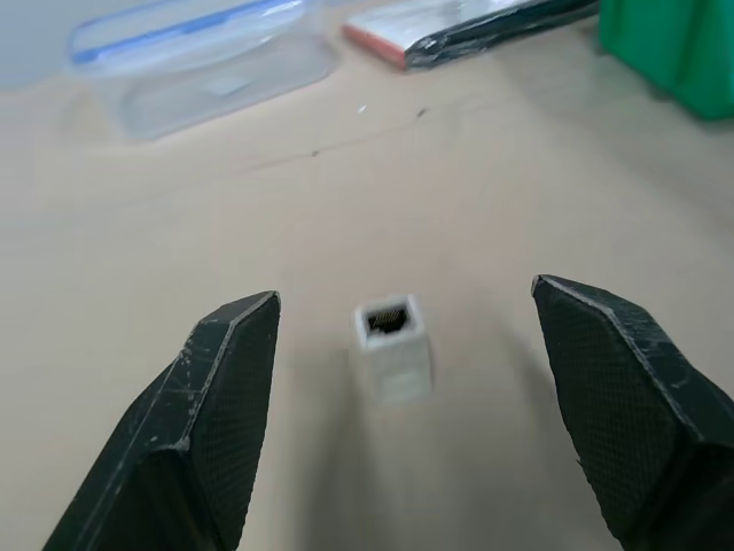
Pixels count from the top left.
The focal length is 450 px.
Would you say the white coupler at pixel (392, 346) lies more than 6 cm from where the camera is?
Yes
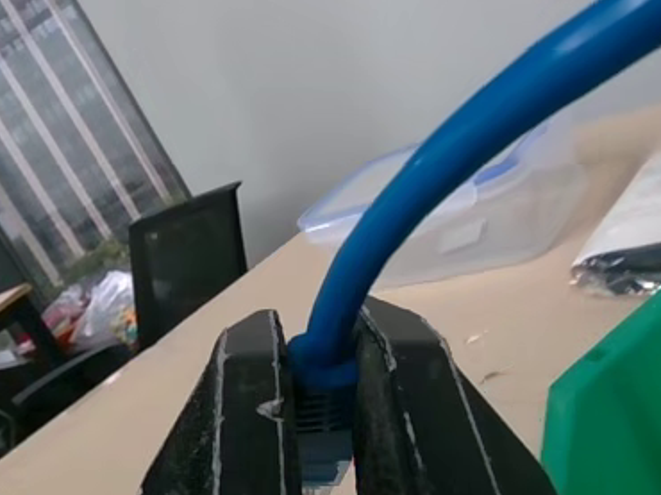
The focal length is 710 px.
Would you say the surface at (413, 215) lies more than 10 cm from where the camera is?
No
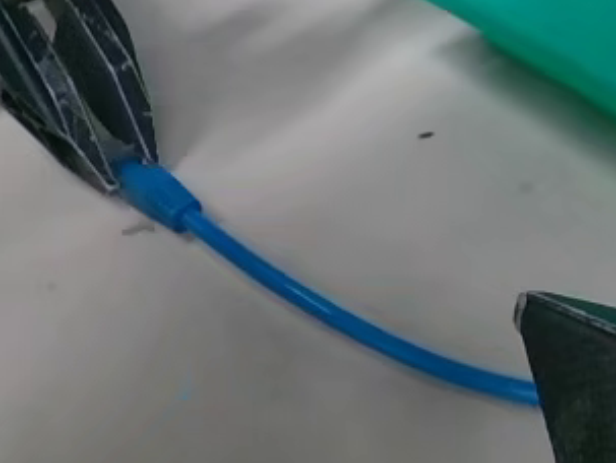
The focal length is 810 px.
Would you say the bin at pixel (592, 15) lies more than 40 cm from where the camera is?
No
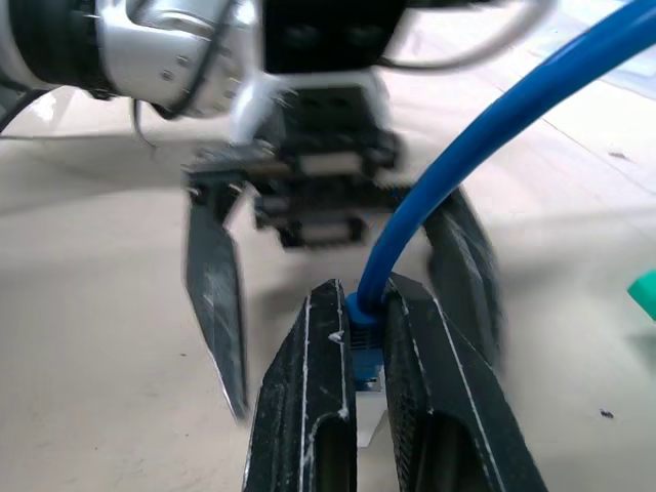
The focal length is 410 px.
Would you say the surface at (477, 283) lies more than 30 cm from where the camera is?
No
